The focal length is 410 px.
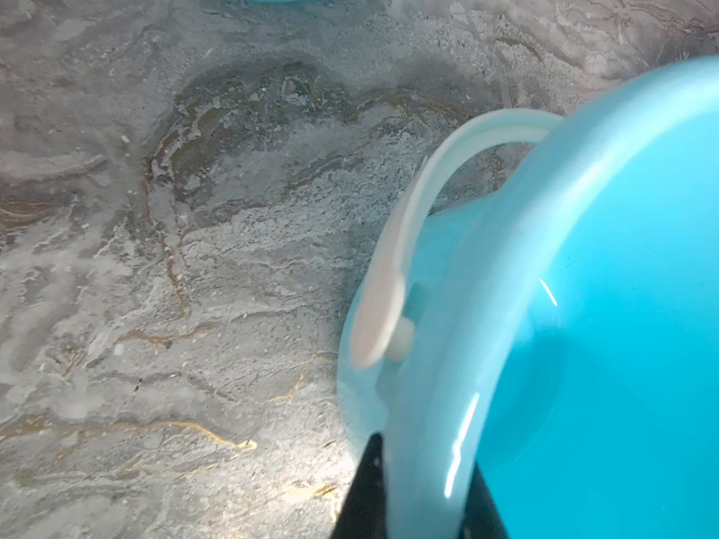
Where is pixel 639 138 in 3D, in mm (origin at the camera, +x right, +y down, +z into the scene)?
(51, -22, 66)

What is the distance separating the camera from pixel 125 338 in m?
0.203

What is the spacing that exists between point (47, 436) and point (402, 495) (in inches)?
7.46

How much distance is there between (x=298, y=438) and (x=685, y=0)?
1.246 feet

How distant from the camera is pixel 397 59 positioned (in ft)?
0.702

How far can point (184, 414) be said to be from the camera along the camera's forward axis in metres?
0.211

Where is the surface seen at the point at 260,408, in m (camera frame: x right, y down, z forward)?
(-0.046, 0.062, 0.218)

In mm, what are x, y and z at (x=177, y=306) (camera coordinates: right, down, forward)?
(-80, 14, 205)

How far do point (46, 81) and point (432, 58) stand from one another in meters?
0.173

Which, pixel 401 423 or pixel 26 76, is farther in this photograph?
pixel 26 76

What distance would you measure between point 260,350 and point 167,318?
0.140 feet

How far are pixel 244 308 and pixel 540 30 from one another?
0.743ft

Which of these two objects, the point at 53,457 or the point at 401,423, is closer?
the point at 401,423

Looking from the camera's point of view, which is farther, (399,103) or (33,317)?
(399,103)

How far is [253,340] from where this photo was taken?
21.4 cm

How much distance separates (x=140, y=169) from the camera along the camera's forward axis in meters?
0.194

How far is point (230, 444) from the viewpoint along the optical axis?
21.7cm

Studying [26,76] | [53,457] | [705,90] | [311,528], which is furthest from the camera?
[311,528]

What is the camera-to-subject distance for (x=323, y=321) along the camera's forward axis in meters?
0.222

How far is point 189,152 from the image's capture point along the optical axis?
0.197m

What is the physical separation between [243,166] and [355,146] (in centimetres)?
5.6

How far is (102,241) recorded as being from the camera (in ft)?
0.639

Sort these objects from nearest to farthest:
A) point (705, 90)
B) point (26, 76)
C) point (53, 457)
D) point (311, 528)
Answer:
point (705, 90) → point (26, 76) → point (53, 457) → point (311, 528)
